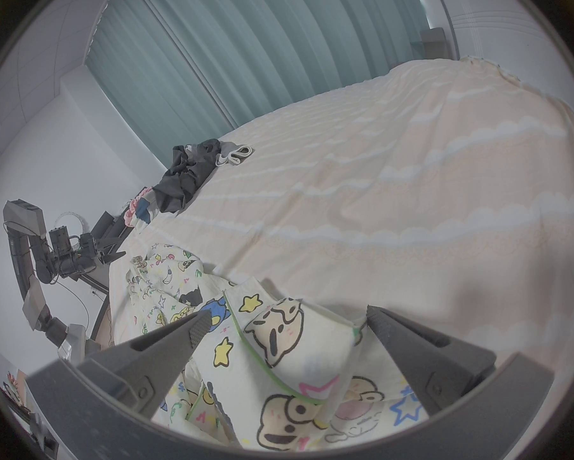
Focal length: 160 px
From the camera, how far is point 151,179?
1.967 m
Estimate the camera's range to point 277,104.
1.157 m
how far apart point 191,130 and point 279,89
1.127 m
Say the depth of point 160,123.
1.471 m
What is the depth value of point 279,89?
1.047 m
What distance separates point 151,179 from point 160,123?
0.883 m
